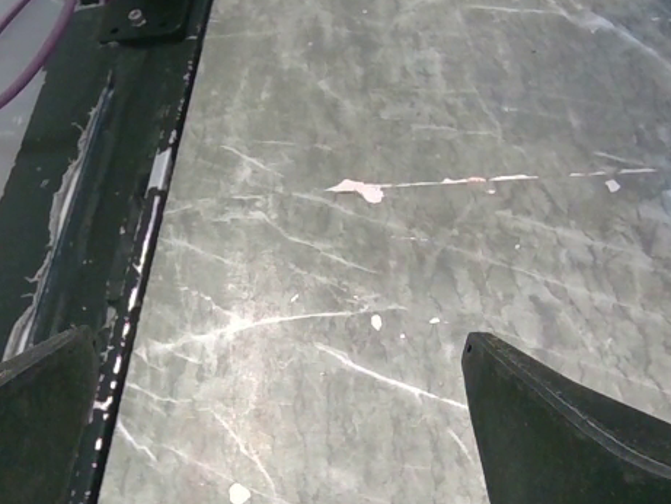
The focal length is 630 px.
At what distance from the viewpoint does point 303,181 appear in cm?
37.7

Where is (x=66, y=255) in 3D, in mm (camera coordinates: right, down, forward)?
(-166, 2, 380)

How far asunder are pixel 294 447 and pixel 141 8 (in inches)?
14.08

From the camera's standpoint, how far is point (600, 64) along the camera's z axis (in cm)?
38.0

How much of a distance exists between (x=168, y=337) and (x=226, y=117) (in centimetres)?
15.7

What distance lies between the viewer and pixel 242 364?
0.324m

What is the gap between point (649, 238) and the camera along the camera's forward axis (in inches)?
12.55

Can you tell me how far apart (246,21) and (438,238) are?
0.770 feet

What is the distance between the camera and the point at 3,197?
1.353ft

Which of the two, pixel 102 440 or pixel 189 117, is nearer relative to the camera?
pixel 102 440

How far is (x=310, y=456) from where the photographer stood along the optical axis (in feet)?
0.963

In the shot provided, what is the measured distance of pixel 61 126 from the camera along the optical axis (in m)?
0.438

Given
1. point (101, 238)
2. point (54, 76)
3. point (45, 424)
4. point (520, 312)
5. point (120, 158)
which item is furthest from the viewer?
point (54, 76)

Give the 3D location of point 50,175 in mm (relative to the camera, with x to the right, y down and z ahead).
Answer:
(-192, -51, 415)

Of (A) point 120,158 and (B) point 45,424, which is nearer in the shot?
(B) point 45,424

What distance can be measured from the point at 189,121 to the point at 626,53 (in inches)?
10.72

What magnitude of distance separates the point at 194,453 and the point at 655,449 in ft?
0.851

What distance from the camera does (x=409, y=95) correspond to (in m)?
0.395

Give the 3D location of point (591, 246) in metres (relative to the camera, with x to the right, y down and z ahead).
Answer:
(0.127, -0.002, 0.323)

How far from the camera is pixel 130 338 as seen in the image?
34.5 centimetres

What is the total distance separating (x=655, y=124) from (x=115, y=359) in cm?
32.0

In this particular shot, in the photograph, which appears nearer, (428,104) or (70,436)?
(70,436)

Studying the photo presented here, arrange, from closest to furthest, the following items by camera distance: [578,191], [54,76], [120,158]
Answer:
[578,191] < [120,158] < [54,76]
